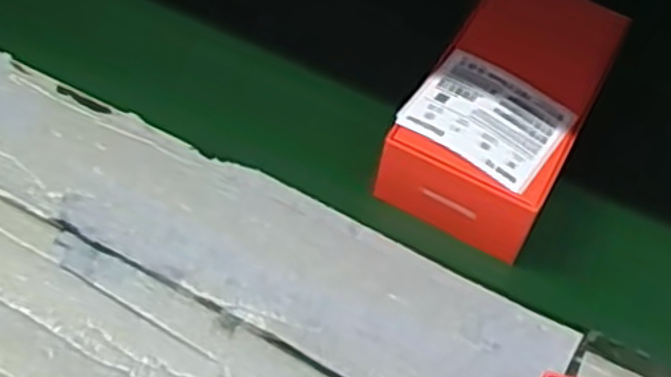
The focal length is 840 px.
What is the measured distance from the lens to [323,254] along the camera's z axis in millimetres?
473

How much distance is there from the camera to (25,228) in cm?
46.9

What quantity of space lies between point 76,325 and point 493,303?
22.0cm

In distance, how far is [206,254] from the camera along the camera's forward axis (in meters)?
0.469

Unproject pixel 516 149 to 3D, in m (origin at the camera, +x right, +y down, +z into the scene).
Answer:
(0.100, -0.022, 0.466)

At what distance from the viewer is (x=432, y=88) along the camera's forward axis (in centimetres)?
49.0

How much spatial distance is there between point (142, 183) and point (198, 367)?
4.56 inches

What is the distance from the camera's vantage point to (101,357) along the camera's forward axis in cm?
43.0

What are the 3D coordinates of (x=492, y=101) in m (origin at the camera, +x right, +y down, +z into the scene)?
(0.090, -0.050, 0.484)

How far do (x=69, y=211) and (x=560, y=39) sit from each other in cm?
31.6

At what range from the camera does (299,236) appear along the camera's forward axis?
47.9cm

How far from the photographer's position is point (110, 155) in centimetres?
49.5

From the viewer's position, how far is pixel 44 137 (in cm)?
50.0

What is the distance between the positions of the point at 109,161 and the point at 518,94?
9.52 inches

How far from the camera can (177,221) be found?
481mm

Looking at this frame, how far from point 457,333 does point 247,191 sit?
0.473ft

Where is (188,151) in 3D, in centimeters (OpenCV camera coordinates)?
(-8.9, -2.2, 51.0)

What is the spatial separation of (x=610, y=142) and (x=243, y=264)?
1.754 ft
